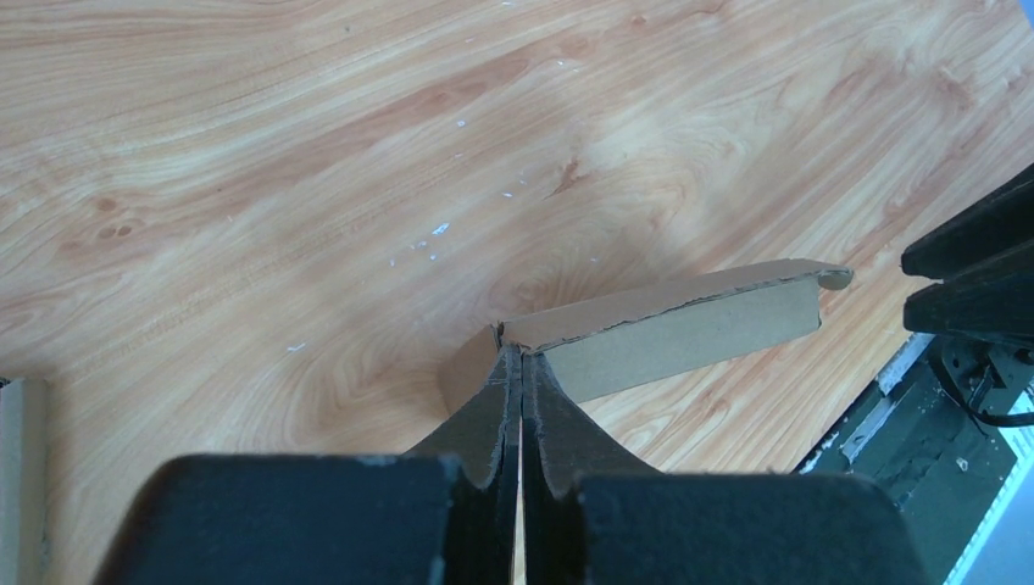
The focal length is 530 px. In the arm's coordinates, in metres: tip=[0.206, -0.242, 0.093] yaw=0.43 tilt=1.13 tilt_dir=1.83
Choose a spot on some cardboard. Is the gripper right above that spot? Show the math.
Cardboard: at (629, 338)
Going straight down, the gripper lands at: (454, 375)
Gap right in the picture ≈ 0.033 m
Gap up in the picture ≈ 0.008 m
Picture right, in the arm's axes = (cos(yaw), sin(yaw)) = (cos(0.43), sin(0.43)) = (0.909, 0.417)
Picture up, in the arm's axes = (-sin(yaw), cos(yaw)) = (-0.417, 0.909)
Move = gap right × picture right + gap up × picture up = 0.033 × (0.909, 0.417) + 0.008 × (-0.417, 0.909) = (0.027, 0.021) m
Target = tip + move = (0.206, -0.242) + (0.027, 0.021) = (0.233, -0.221) m
Distance to move = √(0.027² + 0.021²) = 0.034 m
Lined up (within 0.02 m)? 0.034 ≥ 0.02, so no
